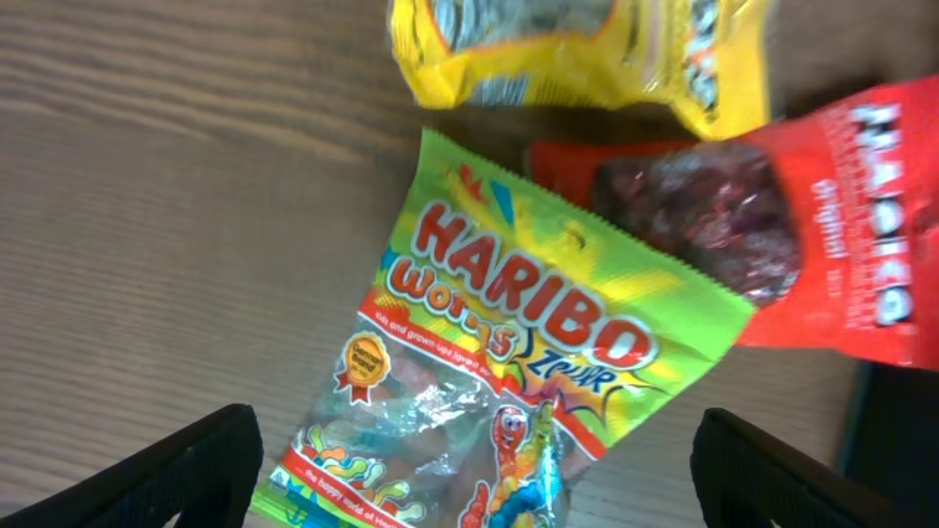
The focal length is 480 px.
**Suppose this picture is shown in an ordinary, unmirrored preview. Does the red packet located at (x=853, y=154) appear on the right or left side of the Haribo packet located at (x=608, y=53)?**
Right

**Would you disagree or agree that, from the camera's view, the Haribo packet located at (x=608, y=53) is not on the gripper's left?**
Agree

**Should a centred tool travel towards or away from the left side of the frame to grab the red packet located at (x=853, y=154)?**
Away from

